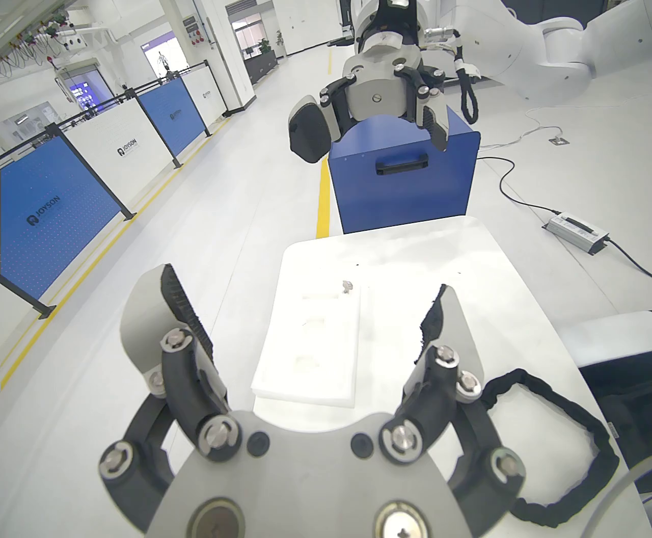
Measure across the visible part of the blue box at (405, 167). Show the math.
Actual size ≈ 40.4 cm
Edges: (332, 179), (476, 156)
Apparent size = √((476 − 332)² + (179 − 156)²) = 146 px
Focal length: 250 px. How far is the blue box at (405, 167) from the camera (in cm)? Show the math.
Distance from the camera = focal length × actual size ÷ apparent size = 250 × 40.4 ÷ 146 = 69.2 cm
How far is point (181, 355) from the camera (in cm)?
7.9
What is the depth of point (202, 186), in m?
3.065
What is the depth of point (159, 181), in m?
3.665
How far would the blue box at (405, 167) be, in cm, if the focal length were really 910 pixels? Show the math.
Distance from the camera = focal length × actual size ÷ apparent size = 910 × 40.4 ÷ 146 = 251.8 cm
